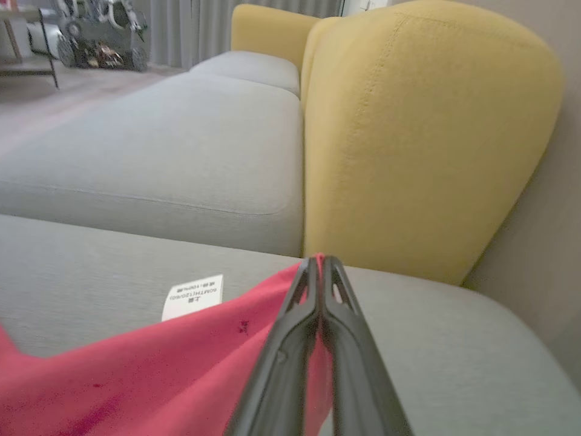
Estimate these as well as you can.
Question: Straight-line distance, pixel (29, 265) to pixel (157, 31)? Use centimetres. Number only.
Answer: 360.0

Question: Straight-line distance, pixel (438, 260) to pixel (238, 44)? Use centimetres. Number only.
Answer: 260.3

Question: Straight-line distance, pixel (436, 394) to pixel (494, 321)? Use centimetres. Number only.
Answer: 17.1

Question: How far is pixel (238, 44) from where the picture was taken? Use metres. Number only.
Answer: 2.538

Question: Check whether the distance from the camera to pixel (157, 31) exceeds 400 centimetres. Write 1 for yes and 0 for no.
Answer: 0

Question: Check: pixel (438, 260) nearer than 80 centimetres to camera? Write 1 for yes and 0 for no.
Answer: 1

